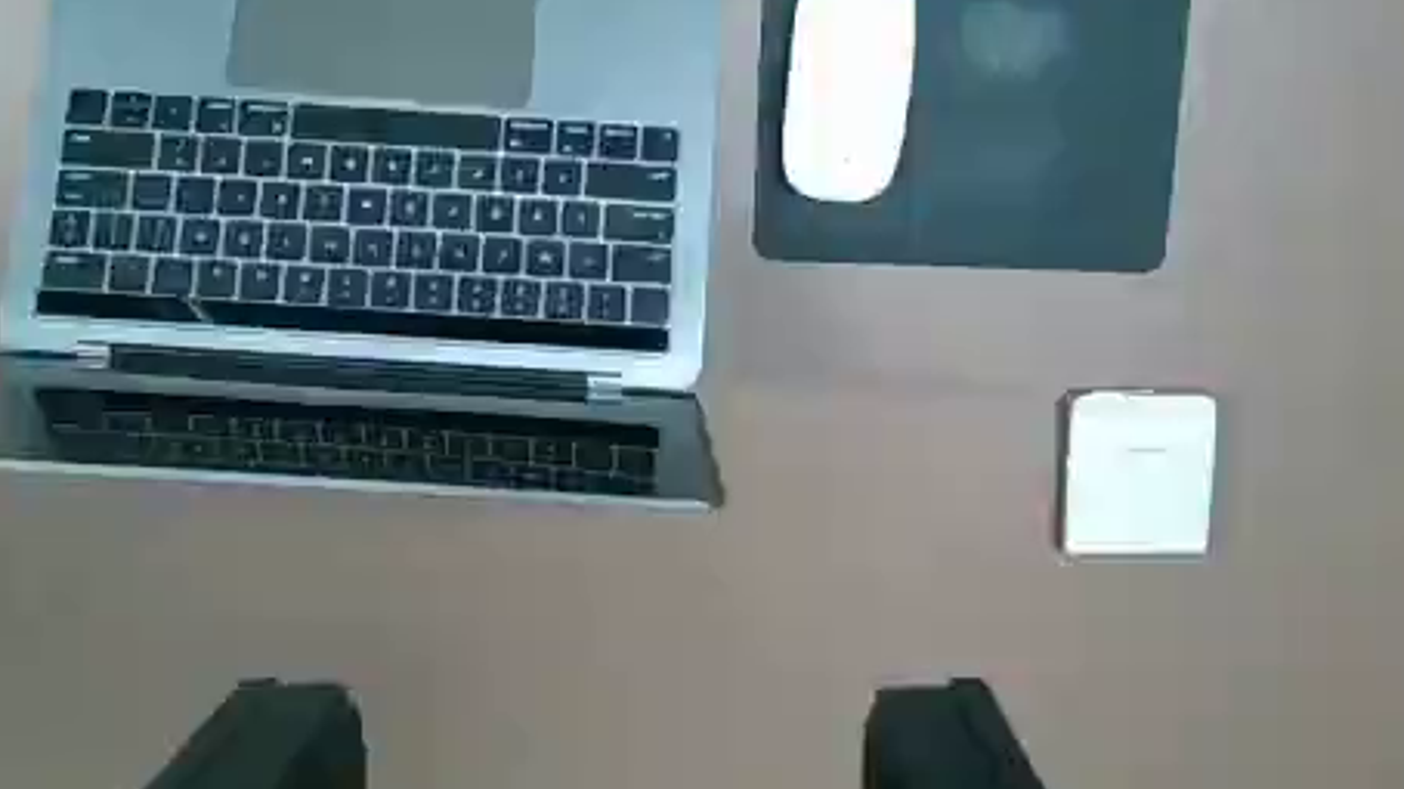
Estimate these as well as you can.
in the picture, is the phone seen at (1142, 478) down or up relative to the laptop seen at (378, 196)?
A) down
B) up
A) down

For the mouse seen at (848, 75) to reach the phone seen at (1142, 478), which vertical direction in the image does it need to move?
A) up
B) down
B) down

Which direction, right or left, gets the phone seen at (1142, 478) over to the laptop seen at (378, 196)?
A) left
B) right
A) left

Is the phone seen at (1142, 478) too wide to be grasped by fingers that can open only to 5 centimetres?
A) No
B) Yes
B) Yes

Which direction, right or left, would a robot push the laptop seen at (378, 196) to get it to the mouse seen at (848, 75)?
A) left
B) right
B) right

